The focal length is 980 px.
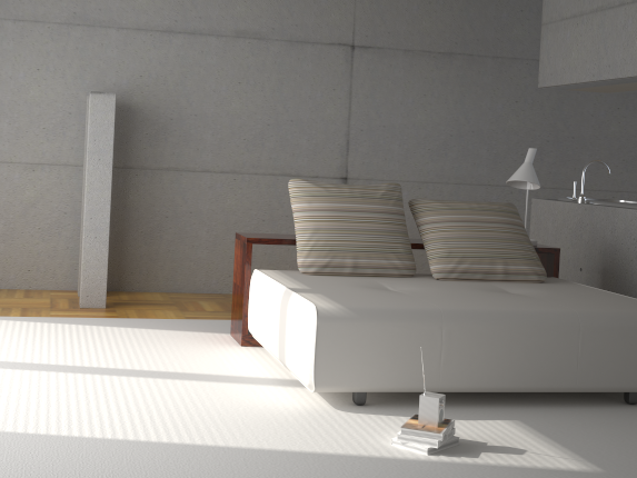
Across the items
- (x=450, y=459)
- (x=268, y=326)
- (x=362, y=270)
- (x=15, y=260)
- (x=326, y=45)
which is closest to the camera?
(x=450, y=459)

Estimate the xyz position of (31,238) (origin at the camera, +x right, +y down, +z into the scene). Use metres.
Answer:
(-2.48, 0.00, 8.38)

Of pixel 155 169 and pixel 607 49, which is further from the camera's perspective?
pixel 155 169

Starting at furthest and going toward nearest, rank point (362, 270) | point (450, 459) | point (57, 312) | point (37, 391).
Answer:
point (57, 312) → point (362, 270) → point (37, 391) → point (450, 459)

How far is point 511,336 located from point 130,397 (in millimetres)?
1991

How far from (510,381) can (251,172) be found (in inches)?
164

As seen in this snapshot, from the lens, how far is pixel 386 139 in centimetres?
914

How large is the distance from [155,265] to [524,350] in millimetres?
4276

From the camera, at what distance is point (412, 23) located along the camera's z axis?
9.11 meters

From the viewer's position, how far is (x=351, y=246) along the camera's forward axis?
20.7 feet

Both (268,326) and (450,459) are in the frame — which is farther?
(268,326)

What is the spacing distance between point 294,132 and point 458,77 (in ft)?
5.52

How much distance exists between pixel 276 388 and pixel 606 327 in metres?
1.79

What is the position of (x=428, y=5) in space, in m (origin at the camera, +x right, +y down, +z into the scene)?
(1.03, -2.18, 9.13)

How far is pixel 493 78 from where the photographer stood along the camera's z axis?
9.37m

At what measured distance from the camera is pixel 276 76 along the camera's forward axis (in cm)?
881

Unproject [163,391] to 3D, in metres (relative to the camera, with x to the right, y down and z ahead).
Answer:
(-0.81, 0.80, 5.15)

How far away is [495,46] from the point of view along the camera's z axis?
9340 mm

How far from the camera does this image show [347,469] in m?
4.07

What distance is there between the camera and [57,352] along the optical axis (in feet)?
19.4

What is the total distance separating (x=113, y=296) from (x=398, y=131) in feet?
9.90

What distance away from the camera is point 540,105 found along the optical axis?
9.52 metres

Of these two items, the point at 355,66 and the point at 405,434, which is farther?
the point at 355,66
